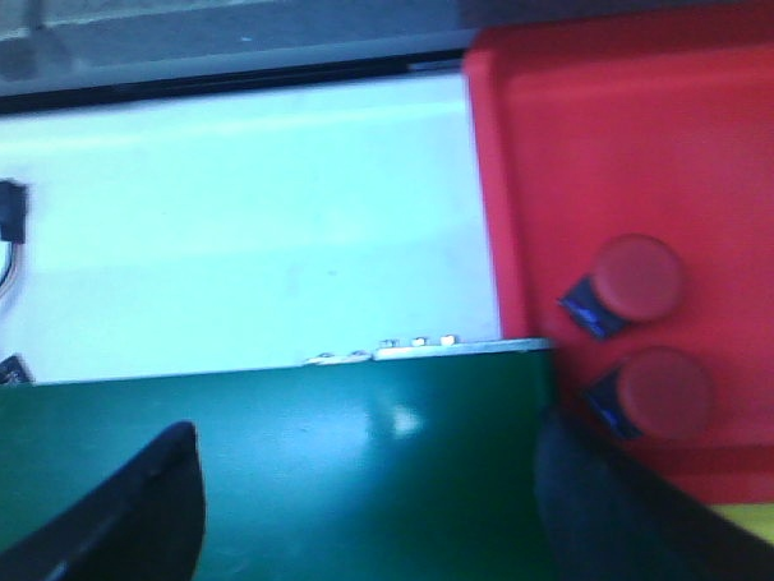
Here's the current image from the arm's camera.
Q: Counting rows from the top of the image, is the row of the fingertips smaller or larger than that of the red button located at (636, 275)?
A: larger
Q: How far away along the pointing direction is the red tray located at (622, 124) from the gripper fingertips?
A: 273 mm
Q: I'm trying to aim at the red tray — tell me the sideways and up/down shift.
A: right by 143 mm; up by 34 mm
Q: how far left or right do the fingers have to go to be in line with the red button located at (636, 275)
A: right by 113 mm
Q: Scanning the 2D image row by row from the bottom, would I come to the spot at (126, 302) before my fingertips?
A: no
